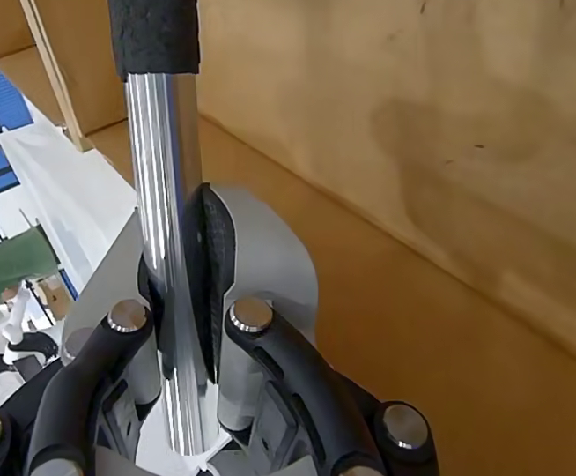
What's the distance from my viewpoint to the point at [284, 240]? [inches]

4 in

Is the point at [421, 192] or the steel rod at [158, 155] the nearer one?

the steel rod at [158, 155]

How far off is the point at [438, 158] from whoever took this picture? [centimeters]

14 cm

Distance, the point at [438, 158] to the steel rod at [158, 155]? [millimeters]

92 mm

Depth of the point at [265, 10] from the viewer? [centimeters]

16 cm

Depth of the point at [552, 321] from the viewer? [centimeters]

14 cm

